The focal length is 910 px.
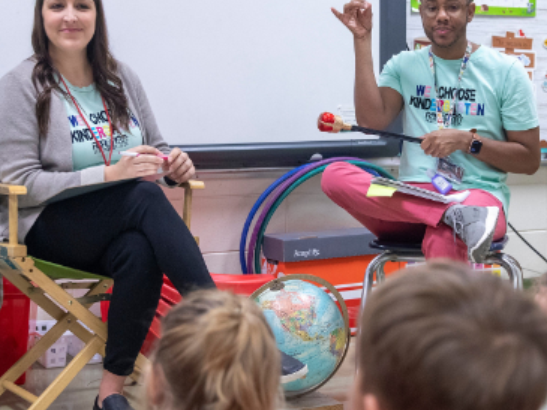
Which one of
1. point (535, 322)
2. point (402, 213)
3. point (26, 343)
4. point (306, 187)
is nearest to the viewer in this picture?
point (535, 322)

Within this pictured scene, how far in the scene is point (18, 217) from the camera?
8.34ft

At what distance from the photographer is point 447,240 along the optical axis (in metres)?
2.35

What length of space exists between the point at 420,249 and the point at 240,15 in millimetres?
1362

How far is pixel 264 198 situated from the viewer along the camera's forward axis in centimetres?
337

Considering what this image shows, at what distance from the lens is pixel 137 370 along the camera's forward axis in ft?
9.18

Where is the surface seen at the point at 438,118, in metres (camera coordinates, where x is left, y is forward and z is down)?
(-0.50, 2.72, -0.26)

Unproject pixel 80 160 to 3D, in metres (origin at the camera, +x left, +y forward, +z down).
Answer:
(0.54, 2.64, -0.13)

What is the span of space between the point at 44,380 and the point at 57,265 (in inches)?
27.1

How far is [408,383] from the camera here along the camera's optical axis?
82 cm

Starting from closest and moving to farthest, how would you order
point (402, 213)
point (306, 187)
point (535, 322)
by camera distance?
point (535, 322) → point (402, 213) → point (306, 187)

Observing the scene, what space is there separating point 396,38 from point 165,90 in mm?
925

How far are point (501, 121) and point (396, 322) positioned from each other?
1.96 meters

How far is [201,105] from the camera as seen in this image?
11.1 feet

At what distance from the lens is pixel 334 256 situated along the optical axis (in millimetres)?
3414

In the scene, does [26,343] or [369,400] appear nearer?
[369,400]

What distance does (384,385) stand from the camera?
33.2 inches

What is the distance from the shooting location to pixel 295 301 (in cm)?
252

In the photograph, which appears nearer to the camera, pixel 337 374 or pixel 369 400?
pixel 369 400

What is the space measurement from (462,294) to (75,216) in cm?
184

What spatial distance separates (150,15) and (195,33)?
0.56 feet

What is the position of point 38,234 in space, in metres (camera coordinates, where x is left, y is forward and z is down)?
(0.63, 2.57, 0.08)

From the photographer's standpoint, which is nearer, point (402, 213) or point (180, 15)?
point (402, 213)
